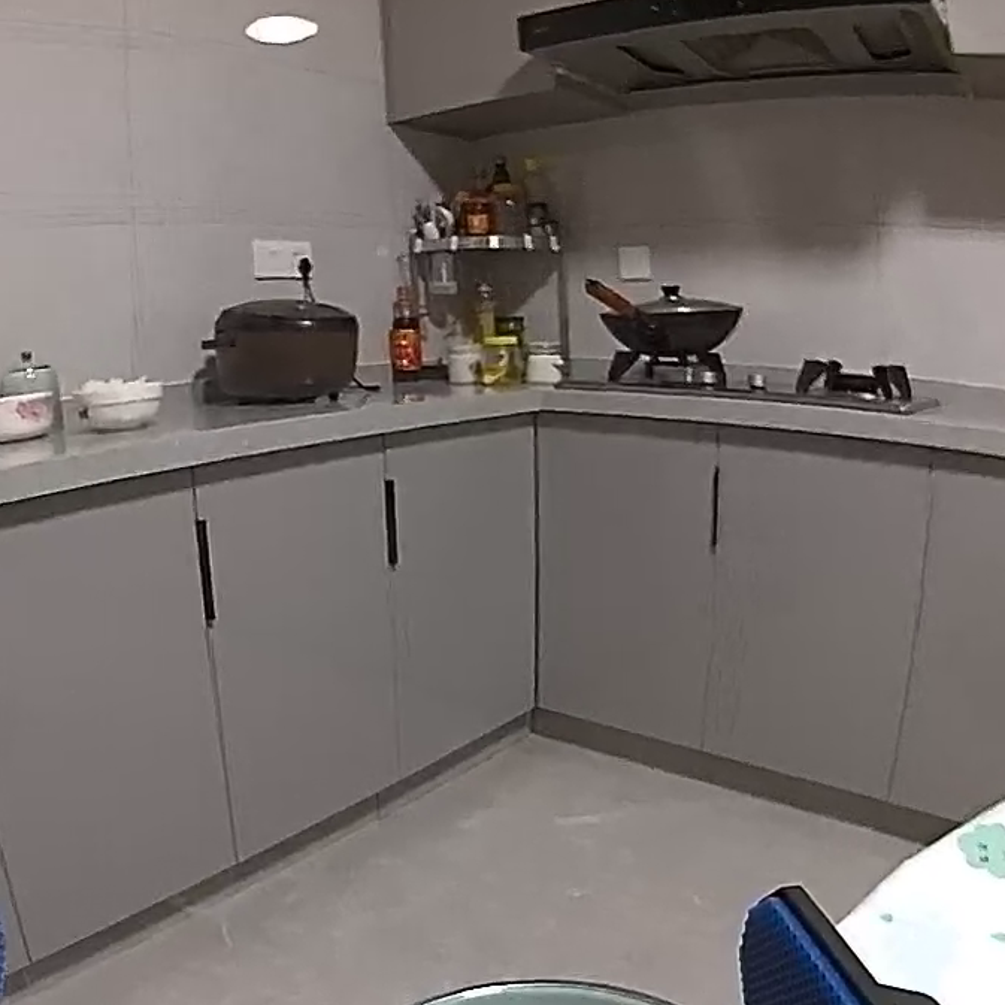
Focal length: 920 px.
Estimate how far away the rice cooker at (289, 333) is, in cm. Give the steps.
Physical size: about 28.5 cm
Endpoints: (212, 333), (359, 333)
Size in pixels = 359 - 212 = 147 px
Depth = focal length * physical size / size in pixels = 920 * 28.5 / 147 = 178.4 cm
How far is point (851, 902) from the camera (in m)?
1.37
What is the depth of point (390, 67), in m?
2.06
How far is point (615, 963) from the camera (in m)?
1.32
